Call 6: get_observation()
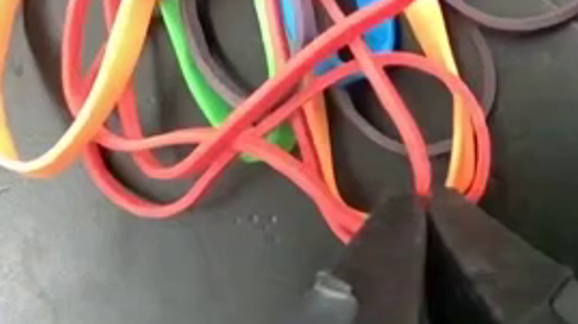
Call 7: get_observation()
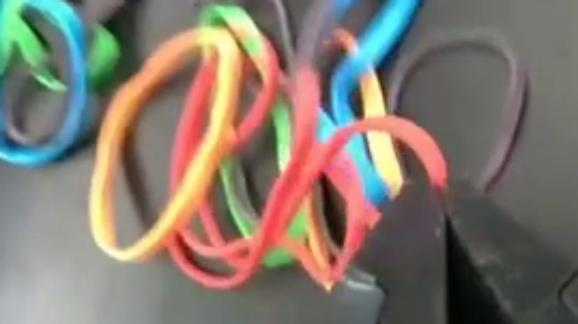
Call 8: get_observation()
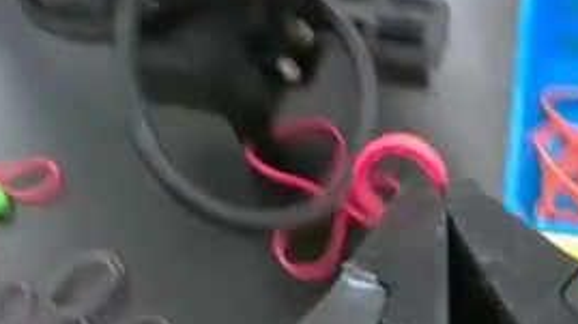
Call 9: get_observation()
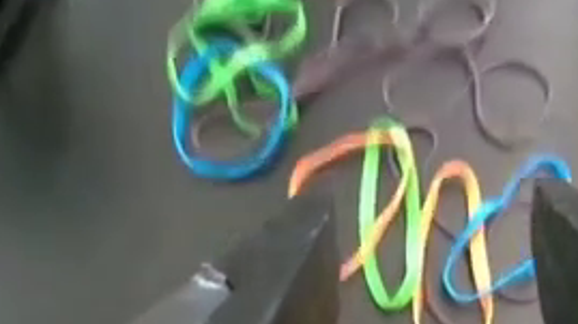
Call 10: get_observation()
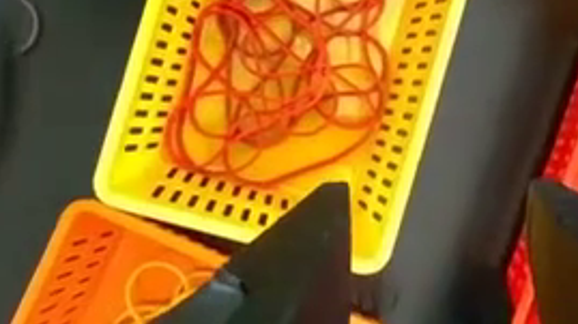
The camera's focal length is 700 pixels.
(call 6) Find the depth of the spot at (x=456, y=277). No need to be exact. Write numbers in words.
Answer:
Eighty-one millimetres.
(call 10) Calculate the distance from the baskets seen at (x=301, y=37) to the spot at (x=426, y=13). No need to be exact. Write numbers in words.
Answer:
Fifty-eight millimetres.
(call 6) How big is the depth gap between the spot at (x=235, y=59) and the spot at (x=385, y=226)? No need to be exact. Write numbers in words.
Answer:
Forty-eight millimetres.
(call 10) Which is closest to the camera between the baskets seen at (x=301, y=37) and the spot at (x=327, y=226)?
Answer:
The spot at (x=327, y=226).
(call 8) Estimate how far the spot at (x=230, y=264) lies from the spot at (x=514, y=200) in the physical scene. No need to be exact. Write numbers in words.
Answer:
One hundred forty-two millimetres.
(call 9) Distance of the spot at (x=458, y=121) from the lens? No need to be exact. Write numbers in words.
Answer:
Three hundred nine millimetres.
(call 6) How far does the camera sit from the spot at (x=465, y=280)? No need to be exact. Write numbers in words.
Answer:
Seventy-seven millimetres.
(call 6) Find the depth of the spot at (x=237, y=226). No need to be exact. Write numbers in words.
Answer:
One hundred thirty-five millimetres.
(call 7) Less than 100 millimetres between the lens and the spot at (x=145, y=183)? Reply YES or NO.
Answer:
NO.
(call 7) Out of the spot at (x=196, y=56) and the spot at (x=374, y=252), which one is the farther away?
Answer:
The spot at (x=196, y=56).
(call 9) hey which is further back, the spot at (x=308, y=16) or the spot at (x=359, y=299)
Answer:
The spot at (x=308, y=16).
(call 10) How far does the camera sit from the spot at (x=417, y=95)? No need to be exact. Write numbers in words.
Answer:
Two hundred seventy millimetres.
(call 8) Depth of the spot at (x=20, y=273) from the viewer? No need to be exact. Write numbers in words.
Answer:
Three hundred seventy-one millimetres.
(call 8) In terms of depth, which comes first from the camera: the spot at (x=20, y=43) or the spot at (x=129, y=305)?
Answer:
The spot at (x=129, y=305).
